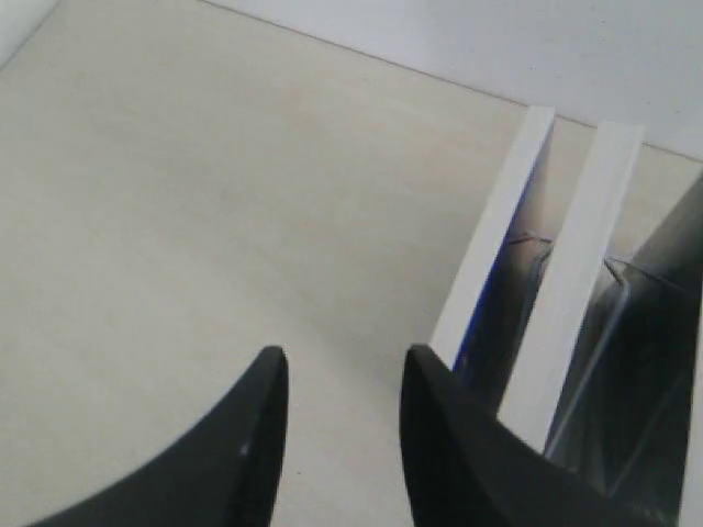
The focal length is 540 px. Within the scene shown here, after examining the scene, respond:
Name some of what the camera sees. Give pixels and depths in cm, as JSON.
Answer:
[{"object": "blue book", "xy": [494, 253], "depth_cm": 22.1}]

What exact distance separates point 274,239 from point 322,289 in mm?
69

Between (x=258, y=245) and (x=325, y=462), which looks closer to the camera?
(x=325, y=462)

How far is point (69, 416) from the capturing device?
0.46 meters

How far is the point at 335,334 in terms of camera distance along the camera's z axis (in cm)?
44.3

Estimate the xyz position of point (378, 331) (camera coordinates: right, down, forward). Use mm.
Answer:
(23, 73, 436)

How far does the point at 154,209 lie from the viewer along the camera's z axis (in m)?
0.54

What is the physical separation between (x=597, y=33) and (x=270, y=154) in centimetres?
29.9

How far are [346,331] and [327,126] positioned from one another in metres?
0.21

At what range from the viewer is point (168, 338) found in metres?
0.47

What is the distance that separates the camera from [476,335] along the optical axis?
240 millimetres

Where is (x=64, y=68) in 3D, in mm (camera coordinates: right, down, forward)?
(-344, -208, 658)

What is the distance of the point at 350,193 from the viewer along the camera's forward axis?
0.50 m

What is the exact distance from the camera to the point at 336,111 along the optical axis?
539 mm

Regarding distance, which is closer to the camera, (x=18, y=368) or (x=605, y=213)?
(x=605, y=213)

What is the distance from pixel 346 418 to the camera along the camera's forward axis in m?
0.41

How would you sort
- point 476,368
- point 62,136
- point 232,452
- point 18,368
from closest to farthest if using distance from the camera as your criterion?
point 232,452, point 476,368, point 18,368, point 62,136

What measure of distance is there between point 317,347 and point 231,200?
0.17 m
